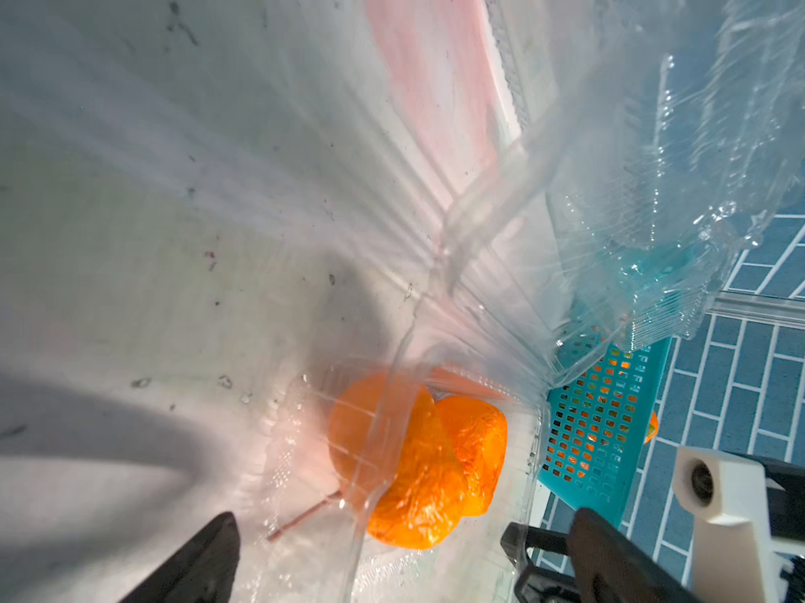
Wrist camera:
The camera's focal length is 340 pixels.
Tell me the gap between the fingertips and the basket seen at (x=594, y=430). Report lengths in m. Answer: 0.369 m
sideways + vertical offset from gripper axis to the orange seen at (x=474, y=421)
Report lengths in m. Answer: 0.036 m right and 0.039 m down
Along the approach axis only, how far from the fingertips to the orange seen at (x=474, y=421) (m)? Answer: 0.075 m
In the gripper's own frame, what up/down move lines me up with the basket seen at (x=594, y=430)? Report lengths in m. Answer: 0.192 m down
